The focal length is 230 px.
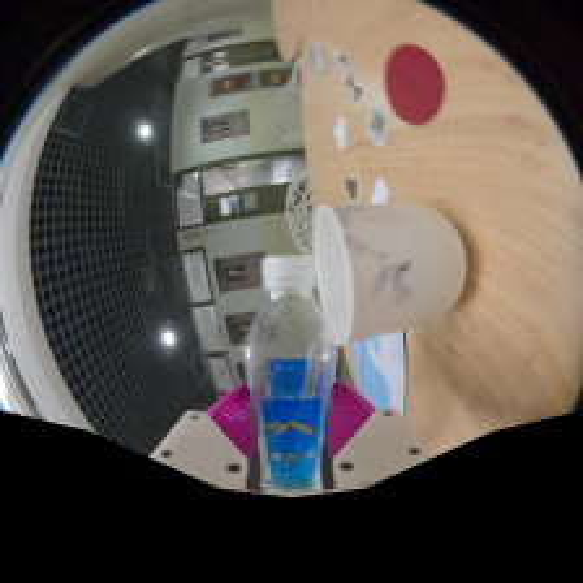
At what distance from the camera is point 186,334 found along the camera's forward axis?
3251 mm

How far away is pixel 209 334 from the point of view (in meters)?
3.924

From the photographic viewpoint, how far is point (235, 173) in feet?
11.501

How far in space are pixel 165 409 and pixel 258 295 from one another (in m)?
2.405

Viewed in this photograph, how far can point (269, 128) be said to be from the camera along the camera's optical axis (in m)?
3.257

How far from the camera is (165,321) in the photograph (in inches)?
104.34

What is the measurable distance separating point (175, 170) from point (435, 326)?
170.89 inches

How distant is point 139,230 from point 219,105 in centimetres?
290.4

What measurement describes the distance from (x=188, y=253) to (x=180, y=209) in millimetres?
825

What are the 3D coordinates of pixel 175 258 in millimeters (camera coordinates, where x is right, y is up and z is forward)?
(-1854, 506, 3281)

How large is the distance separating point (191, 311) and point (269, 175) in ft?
8.846

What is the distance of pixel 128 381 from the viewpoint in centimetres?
158.0

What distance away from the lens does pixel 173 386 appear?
2.434 metres

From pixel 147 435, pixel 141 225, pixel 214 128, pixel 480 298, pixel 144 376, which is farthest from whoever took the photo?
pixel 214 128

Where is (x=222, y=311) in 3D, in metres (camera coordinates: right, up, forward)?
(-1.214, -0.356, 3.859)

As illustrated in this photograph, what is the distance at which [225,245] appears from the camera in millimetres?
3639

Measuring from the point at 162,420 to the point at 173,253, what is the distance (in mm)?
2435

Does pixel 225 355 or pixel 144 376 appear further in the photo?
pixel 225 355

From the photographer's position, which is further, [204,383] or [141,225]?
[204,383]

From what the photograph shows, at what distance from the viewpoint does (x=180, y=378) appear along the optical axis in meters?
2.721

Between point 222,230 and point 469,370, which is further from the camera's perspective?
point 222,230

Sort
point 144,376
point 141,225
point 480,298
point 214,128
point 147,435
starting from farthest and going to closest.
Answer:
point 214,128
point 141,225
point 144,376
point 147,435
point 480,298

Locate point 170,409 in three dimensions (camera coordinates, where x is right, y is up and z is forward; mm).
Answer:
(-1465, -1439, 2174)
